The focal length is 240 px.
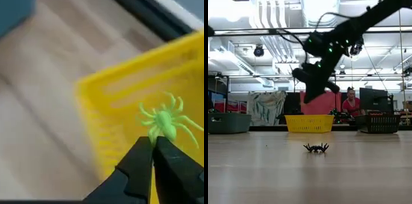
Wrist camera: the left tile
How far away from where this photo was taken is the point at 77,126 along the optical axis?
0.23 m

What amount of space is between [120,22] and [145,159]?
200mm

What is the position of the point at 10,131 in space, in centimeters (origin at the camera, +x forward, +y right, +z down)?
(24.1, -8.4, 2.8)

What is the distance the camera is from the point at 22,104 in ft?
0.81

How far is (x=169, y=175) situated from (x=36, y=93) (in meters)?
0.19

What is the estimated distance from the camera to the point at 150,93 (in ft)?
0.69

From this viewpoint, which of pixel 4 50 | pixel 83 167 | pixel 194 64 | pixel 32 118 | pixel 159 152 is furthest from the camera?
pixel 4 50

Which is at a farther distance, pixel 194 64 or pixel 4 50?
pixel 4 50

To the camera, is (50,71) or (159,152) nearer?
(159,152)

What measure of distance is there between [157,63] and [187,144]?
73 millimetres

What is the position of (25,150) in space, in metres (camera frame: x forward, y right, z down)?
(0.231, -0.069, 0.044)

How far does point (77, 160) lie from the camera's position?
217mm

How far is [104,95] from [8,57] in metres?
0.13

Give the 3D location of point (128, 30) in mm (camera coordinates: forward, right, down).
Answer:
(248, 28, -72)

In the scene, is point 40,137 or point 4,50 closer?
point 40,137

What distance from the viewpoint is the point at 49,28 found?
0.27 meters

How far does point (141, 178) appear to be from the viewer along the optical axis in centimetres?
6.8

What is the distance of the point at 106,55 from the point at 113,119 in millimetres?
70

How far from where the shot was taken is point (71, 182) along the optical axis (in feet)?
0.70

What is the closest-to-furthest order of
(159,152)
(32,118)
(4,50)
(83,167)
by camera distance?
(159,152)
(83,167)
(32,118)
(4,50)

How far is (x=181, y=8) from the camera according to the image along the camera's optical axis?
0.23 meters

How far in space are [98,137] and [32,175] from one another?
0.307ft

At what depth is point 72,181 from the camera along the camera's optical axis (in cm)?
21.3
